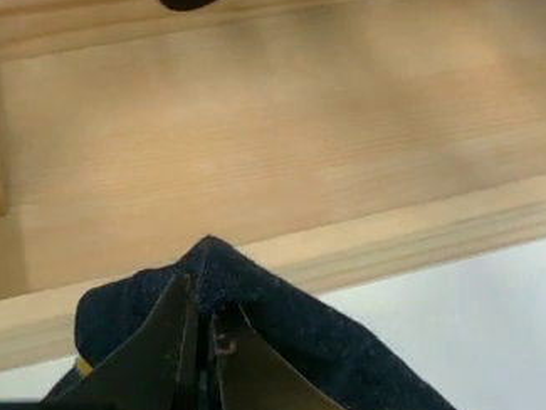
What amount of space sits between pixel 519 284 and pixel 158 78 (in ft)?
0.86

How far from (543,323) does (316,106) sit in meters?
0.19

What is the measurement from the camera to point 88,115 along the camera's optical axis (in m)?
0.42

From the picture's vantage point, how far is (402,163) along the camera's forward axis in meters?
0.43

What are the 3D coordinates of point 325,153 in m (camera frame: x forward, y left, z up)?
(0.427, -0.032, 0.033)

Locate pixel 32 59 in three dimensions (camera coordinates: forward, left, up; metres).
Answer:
(0.443, 0.168, 0.102)

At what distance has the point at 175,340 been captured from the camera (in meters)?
0.10

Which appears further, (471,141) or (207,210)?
(471,141)

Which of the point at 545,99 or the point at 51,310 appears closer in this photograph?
the point at 51,310

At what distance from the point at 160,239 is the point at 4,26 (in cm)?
18.1

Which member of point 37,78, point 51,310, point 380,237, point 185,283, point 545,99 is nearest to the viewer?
point 185,283

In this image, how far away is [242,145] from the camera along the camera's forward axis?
1.387 ft

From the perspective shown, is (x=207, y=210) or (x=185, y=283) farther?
(x=207, y=210)

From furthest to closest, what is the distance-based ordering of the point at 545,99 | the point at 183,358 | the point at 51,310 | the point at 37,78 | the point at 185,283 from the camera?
the point at 545,99 > the point at 37,78 > the point at 51,310 > the point at 185,283 > the point at 183,358

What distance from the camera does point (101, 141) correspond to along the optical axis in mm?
412

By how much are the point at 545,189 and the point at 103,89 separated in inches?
10.90

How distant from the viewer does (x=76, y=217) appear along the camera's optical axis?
1.243ft

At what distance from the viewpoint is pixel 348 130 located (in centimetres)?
44.0

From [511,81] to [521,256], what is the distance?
141mm

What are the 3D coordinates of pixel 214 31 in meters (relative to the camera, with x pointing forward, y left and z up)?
(0.476, 0.043, 0.126)

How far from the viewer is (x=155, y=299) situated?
14.1cm

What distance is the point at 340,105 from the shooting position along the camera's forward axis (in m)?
0.45

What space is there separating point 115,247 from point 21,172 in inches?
3.20
